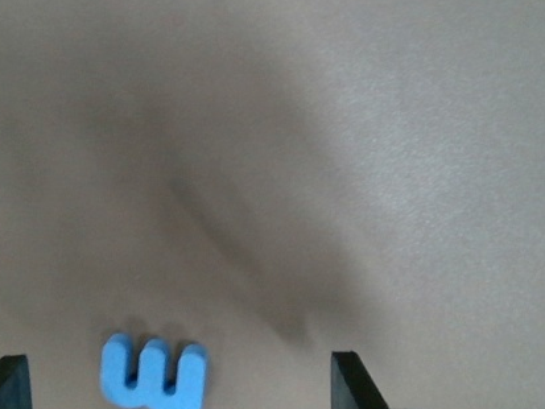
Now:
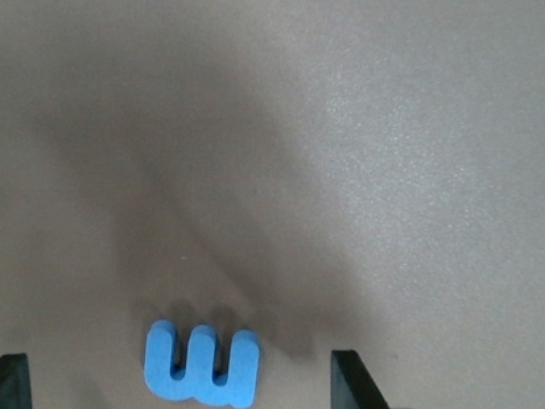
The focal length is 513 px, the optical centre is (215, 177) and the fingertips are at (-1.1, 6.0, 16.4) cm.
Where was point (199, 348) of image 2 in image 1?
[150, 361]
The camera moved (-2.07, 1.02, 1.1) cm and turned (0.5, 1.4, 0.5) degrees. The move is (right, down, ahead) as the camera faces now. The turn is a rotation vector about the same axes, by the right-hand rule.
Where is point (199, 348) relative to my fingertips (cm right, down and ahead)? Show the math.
Match in image 1: (150, 361)
Lens distortion: small
With the camera's turn undone = (150, 361) rotated by (-0.5, -1.4, -0.5) degrees = (139, 367)
Disparity in x = 139 - 199 = -60 px
Pixels from centre = 139 - 215 = -76 px
Depth = (focal length · move right - pixels from centre · move ahead) / disparity = (513 · (-2.07) - (-76) · 1.1) / (-60) = (-1061.91 - (-83.6)) / (-60) = -978.31 / (-60) = 16.3 cm
Right of the camera = (x - centre x) · depth / focal length = (199 - 215) · 16.3 / 513 = -0.5 cm
Down from the camera = (y - centre y) · depth / focal length = (348 - 177) · 16.3 / 513 = 5.4 cm
From the fingertips = (right, down, depth) - fingertips = (-0.5, 5.4, 16.3) - (-1.1, 6.0, 16.4) = (0.6, -0.6, -0.1) cm
Between the fingers? yes
